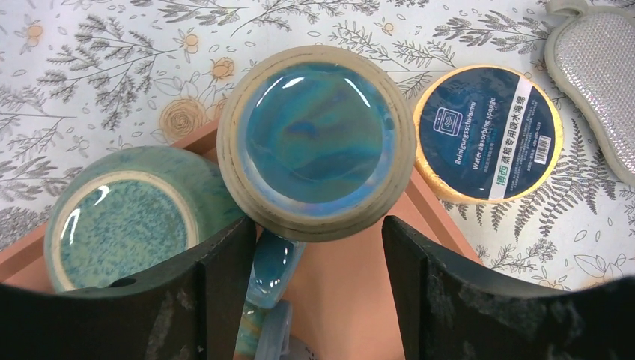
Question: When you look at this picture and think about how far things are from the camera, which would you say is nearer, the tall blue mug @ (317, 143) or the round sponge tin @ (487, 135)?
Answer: the tall blue mug

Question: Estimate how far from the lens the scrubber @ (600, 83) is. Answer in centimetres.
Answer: 24.9 centimetres

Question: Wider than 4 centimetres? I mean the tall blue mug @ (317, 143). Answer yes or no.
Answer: yes

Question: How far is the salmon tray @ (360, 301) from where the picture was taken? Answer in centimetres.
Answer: 23.5 centimetres

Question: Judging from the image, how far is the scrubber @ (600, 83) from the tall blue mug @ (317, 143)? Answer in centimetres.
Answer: 25.5 centimetres

